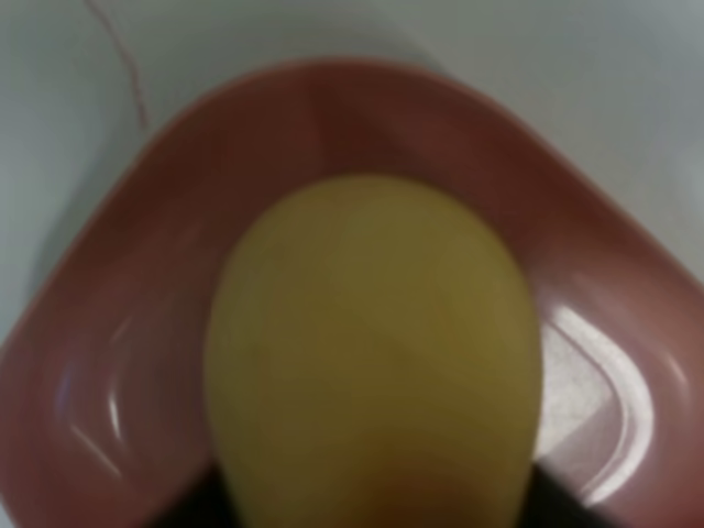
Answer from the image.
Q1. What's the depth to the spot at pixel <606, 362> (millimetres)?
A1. 137 millimeters

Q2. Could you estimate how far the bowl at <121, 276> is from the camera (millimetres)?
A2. 136 millimeters

